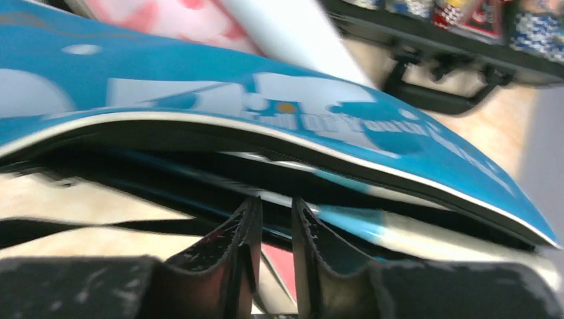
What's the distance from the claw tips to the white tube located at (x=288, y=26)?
around 15.0 cm
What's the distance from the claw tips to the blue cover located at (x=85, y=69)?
around 11.7 cm
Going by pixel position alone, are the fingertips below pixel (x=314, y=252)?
no
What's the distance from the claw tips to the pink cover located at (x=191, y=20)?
around 19.1 cm
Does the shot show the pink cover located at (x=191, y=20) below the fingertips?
no
